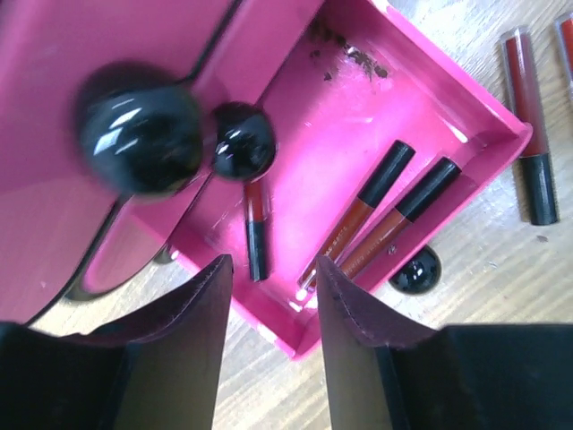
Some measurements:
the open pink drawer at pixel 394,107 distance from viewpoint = 19.5 cm.
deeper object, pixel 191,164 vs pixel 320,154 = Pixel 320,154.
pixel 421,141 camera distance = 19.6 cm.
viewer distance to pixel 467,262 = 21.1 cm.
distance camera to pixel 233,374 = 26.3 cm.
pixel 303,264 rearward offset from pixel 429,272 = 3.9 cm.
